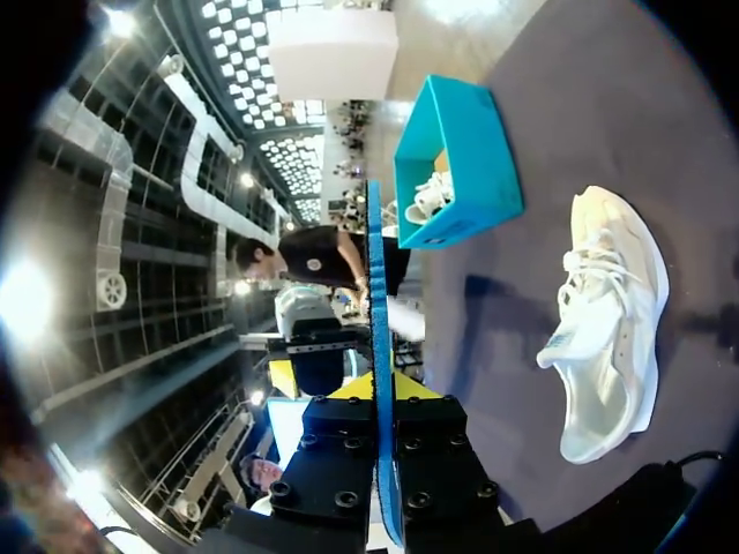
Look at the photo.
point (x=582, y=186) distance from viewpoint: 0.22 m
point (x=334, y=87) distance from point (x=439, y=267): 5.78 m
point (x=184, y=255) distance to camera: 4.18 m
lens-to-point (x=439, y=267) distance: 0.76 m
more remote of point (x=482, y=125) and point (x=334, y=87): point (x=334, y=87)
distance from camera to point (x=231, y=121): 4.91 m
estimated depth of point (x=295, y=177): 7.04 m
